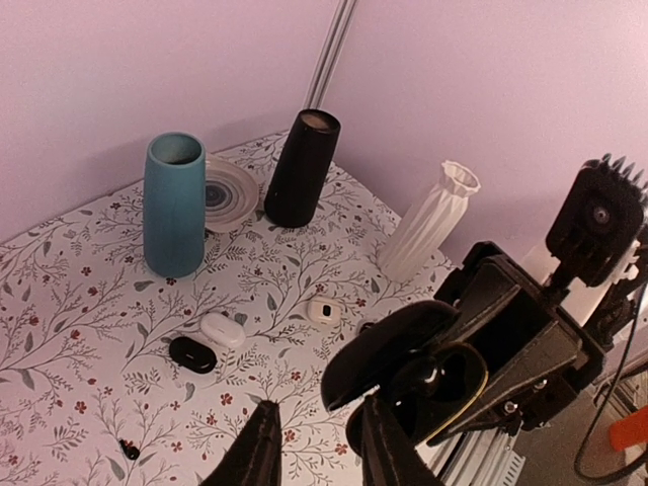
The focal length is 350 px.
In terms of distance from the camera, does pixel column 113, row 351 exceed pixel column 231, row 49?
Answer:
No
From the camera, how far is pixel column 376, row 56? A rough figure will do. Spell it out.
Answer:
Seventy centimetres
From the camera's point of view, is pixel column 517, row 181 or pixel column 313, row 312 farther away?
Answer:
Pixel column 517, row 181
